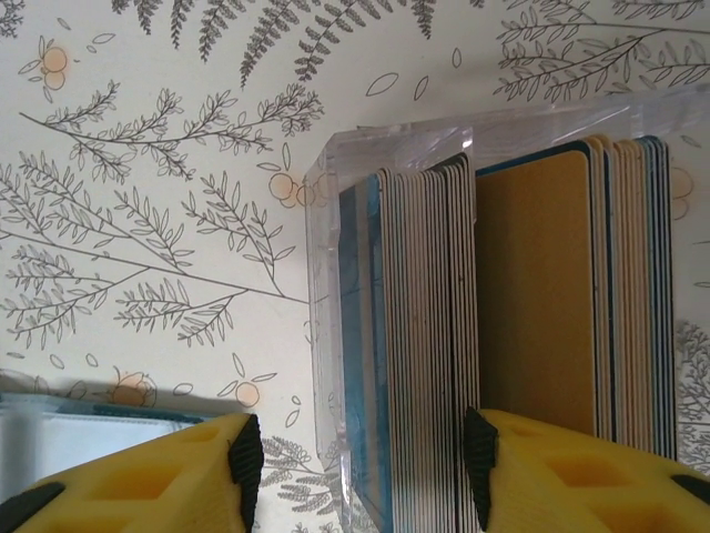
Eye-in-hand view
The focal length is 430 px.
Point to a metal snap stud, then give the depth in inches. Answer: This photo doesn't show any metal snap stud.
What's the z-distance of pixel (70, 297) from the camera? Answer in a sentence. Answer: The depth is 6.7 in.
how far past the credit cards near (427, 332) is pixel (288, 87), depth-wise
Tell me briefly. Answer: About 2.5 in.
